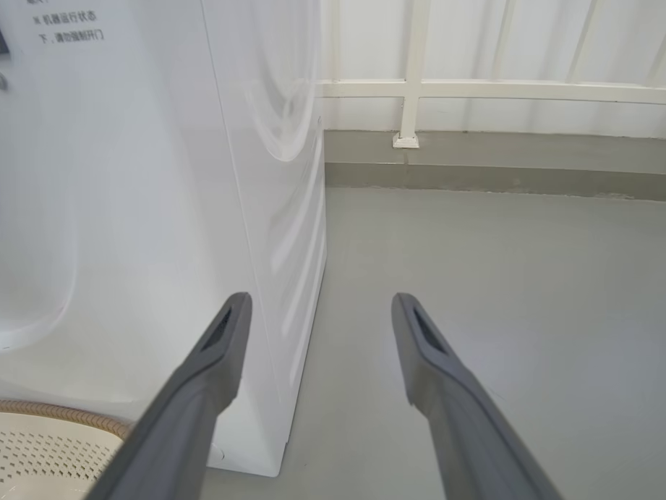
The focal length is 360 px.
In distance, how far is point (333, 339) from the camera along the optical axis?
563 millimetres

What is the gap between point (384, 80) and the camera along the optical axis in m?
0.890

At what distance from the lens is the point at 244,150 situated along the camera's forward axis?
0.217 metres

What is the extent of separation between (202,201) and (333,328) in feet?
1.460

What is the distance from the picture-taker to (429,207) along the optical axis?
0.849m

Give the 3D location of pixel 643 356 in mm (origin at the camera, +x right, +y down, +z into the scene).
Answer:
(453, 155, 532)

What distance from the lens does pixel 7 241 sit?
22.1 cm

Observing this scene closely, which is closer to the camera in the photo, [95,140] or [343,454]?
[95,140]

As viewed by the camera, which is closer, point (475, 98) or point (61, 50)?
point (61, 50)

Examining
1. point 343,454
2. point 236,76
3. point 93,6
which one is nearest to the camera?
point 93,6

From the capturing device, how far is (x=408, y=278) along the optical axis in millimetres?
671

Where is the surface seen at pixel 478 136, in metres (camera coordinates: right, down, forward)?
(0.408, -0.321, 1.019)

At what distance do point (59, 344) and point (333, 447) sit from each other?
12.92 inches

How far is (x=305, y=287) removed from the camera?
0.464 metres

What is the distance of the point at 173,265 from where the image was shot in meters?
0.189

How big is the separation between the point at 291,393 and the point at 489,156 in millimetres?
784

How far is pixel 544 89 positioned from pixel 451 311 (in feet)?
2.027

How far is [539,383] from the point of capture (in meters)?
0.505

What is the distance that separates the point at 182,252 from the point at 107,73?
8.9 cm

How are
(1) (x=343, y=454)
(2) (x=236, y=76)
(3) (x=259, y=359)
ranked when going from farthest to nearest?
(1) (x=343, y=454) > (3) (x=259, y=359) > (2) (x=236, y=76)

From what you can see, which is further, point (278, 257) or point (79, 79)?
point (278, 257)

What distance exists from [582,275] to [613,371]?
202 mm

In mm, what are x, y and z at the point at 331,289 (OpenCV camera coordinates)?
(-4, 72, 646)
